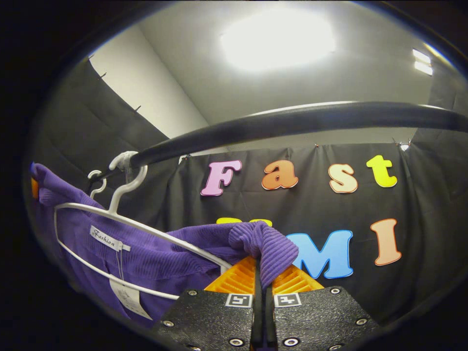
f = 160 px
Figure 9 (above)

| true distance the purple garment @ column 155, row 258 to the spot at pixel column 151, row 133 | 130.0 cm. |
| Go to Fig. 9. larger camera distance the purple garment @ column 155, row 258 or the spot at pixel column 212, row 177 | The spot at pixel column 212, row 177. |
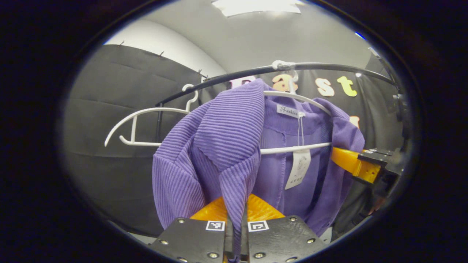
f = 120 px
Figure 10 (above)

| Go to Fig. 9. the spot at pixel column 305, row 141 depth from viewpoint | 247.8 cm. |
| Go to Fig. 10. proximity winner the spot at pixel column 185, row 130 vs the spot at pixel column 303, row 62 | The spot at pixel column 185, row 130. |
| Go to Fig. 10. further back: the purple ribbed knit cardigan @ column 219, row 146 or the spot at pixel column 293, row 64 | The spot at pixel column 293, row 64. |
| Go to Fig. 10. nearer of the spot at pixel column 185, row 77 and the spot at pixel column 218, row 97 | The spot at pixel column 218, row 97. |
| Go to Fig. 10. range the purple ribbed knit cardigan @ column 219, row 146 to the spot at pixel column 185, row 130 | 4.8 cm. |
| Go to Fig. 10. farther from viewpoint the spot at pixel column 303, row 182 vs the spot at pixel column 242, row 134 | The spot at pixel column 303, row 182. |
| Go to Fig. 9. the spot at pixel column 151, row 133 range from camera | 116.2 cm. |
